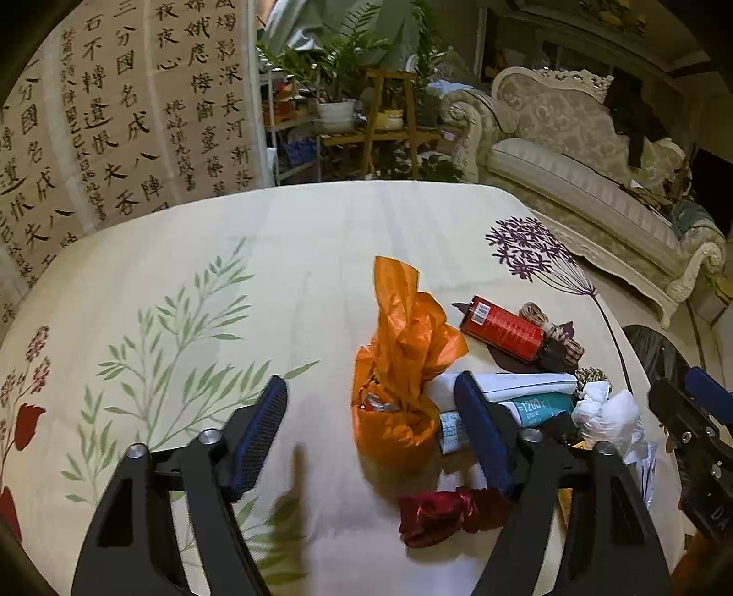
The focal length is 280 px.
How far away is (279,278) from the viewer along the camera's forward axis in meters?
0.201

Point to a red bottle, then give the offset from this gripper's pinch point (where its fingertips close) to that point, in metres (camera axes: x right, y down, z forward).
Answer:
(501, 328), offset (0.078, -0.023, 0.021)

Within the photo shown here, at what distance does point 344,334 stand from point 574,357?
15.0 centimetres

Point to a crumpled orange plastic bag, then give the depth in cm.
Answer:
(403, 367), 11.0 cm

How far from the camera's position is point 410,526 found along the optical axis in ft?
0.292

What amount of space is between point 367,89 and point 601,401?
4.021 ft

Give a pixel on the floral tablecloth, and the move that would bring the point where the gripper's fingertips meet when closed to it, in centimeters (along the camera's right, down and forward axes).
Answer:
(256, 275), offset (-8.7, -6.0, 7.3)

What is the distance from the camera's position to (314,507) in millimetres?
103

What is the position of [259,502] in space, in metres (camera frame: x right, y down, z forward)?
(-0.052, 0.091, 0.101)

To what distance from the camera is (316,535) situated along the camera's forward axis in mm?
94

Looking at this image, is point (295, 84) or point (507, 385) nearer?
point (507, 385)

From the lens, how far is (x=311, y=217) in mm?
261

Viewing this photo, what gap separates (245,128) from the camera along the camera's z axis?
71.7cm

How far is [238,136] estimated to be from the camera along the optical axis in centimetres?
71.6

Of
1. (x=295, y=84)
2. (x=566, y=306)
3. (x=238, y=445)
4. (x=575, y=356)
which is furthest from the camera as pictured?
(x=295, y=84)

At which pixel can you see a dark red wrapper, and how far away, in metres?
[440, 511], 0.085 metres

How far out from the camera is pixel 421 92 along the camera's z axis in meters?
0.907

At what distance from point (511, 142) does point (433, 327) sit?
1561mm

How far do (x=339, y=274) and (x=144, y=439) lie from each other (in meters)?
0.177

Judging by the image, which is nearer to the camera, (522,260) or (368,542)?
(368,542)

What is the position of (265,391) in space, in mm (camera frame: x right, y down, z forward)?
(-40, 32, 99)
